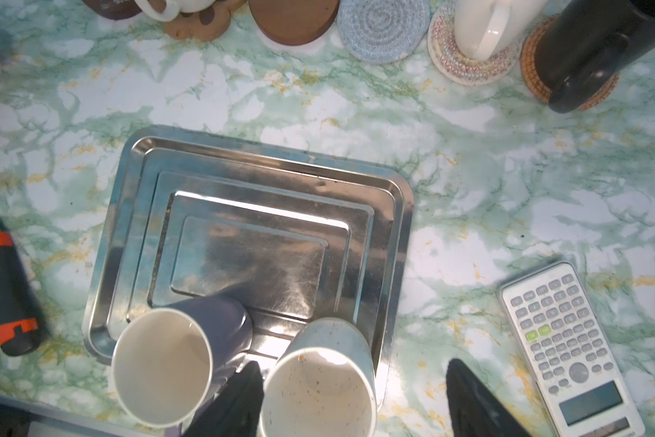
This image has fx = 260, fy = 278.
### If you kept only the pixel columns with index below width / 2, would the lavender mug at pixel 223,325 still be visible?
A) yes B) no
A)

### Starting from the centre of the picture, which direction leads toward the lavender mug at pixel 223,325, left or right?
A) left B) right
A)

